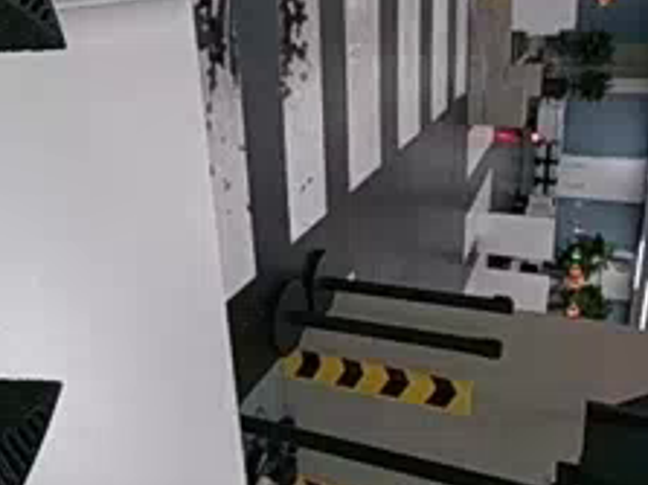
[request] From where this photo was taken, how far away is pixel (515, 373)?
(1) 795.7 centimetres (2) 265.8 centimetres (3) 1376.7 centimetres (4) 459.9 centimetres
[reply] 2
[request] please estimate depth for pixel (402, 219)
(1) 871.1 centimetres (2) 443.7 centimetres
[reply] 2
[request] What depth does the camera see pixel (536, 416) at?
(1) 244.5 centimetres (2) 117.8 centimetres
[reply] 1
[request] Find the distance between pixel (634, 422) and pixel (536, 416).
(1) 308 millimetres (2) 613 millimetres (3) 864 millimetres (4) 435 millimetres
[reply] 3
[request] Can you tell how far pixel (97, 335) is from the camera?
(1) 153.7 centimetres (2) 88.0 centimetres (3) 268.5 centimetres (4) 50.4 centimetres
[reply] 4
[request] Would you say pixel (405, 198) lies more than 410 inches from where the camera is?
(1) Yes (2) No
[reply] 2
